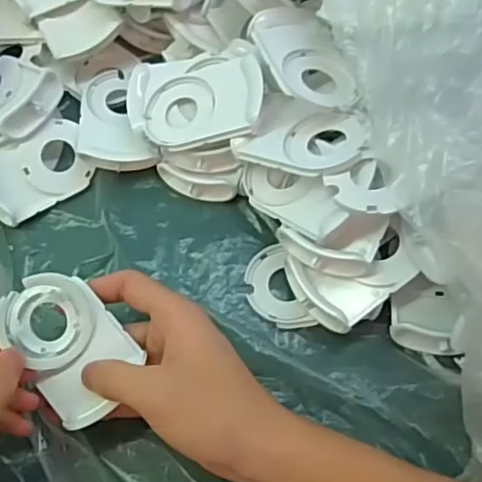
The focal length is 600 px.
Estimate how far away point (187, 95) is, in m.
0.393
